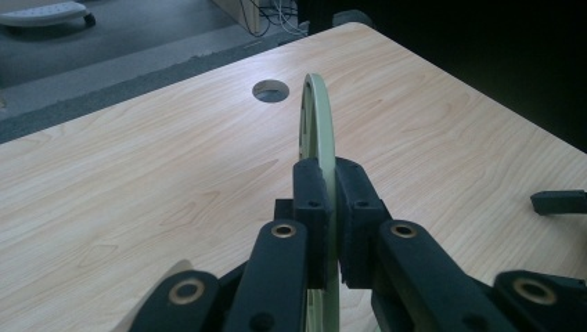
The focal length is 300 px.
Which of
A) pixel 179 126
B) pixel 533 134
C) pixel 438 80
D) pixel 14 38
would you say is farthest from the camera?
pixel 14 38

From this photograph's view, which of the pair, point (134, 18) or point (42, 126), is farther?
point (134, 18)

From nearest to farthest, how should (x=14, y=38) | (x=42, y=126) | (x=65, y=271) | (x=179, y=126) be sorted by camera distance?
(x=65, y=271), (x=179, y=126), (x=42, y=126), (x=14, y=38)

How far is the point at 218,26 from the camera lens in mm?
1636

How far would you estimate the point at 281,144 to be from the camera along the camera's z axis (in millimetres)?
344

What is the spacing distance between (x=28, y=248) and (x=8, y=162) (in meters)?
0.11

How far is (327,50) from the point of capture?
47.3 cm

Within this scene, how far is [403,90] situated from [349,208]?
38.6 centimetres

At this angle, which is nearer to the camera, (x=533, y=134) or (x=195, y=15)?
(x=533, y=134)

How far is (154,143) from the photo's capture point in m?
0.34

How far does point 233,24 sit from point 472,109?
5.130ft

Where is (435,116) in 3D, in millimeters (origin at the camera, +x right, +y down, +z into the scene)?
(184, -64, 389)

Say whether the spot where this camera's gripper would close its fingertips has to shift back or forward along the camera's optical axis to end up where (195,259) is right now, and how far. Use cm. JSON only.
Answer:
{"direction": "forward", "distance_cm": 14.3}

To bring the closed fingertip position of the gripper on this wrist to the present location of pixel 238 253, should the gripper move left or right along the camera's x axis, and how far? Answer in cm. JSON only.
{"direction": "left", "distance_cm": 5.7}

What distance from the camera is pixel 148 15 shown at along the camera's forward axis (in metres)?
1.68

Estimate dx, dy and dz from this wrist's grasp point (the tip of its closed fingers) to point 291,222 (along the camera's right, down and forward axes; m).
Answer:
(-0.010, 0.007, -0.038)

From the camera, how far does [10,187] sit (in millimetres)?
289

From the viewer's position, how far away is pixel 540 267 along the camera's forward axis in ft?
0.88

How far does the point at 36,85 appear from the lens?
1260 millimetres

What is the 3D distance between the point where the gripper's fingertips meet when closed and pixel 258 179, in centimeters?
20.4

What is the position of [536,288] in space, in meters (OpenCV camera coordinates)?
(0.047, 0.024, 0.058)

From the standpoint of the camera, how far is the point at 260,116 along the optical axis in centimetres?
37.0

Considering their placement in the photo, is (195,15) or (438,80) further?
(195,15)

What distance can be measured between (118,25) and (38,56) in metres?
0.40

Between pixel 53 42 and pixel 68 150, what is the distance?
62.57 inches

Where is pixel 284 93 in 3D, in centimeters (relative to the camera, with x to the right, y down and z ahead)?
(-1.2, -9.7, 40.2)

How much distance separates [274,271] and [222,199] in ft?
0.80
